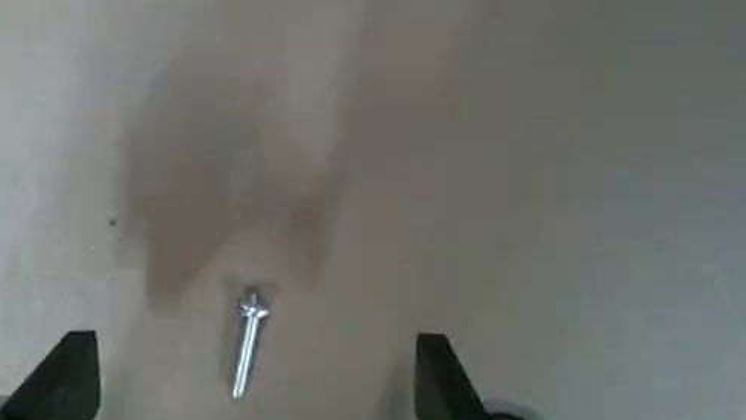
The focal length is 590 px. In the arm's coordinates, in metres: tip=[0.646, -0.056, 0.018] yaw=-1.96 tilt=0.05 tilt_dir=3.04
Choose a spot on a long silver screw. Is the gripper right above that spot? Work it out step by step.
Long silver screw: at (252, 309)
Where the gripper would land: (262, 320)
Error right in the image: about -0.002 m
Error up in the image: about 0.003 m
Image right, in the arm's axes = (cos(yaw), sin(yaw)) = (cos(-1.96), sin(-1.96)) = (-0.379, -0.925)
Image up, in the arm's axes = (-sin(yaw), cos(yaw)) = (0.925, -0.379)
Move = error right * image right + error up * image up = -0.002 * (-0.379, -0.925) + 0.003 * (0.925, -0.379) = (0.004, 0.001) m
New position = tip + move = (0.646, -0.056) + (0.004, 0.001) = (0.650, -0.055) m
Length of the move = sqrt(0.004^2 + 0.001^2) = 0.004 m
Lined up (within 0.02 m)? 0.004 < 0.02, so yes
